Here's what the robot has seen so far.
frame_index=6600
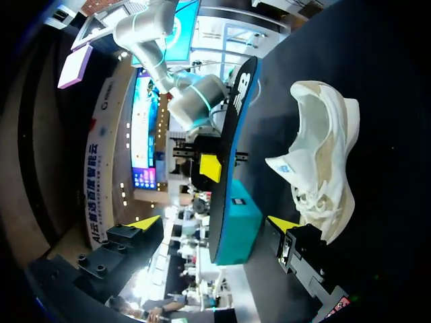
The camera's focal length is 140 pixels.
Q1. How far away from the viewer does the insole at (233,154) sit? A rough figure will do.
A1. around 13 cm

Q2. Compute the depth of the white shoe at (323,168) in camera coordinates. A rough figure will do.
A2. around 13 cm

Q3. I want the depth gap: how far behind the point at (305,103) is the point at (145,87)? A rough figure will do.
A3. around 517 cm

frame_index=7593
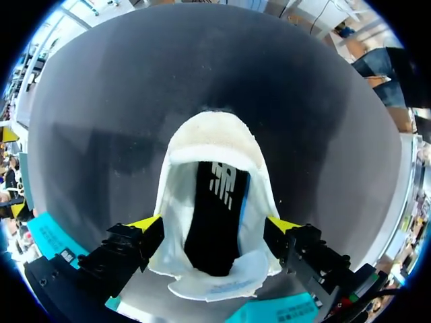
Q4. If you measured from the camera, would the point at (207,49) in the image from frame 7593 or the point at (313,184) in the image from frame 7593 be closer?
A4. the point at (207,49) in the image from frame 7593

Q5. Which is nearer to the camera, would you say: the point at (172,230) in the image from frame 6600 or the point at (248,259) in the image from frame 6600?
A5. the point at (248,259) in the image from frame 6600

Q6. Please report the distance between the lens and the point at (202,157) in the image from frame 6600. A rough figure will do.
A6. around 19 cm

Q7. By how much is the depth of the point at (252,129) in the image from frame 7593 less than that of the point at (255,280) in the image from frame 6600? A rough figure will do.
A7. 24 cm

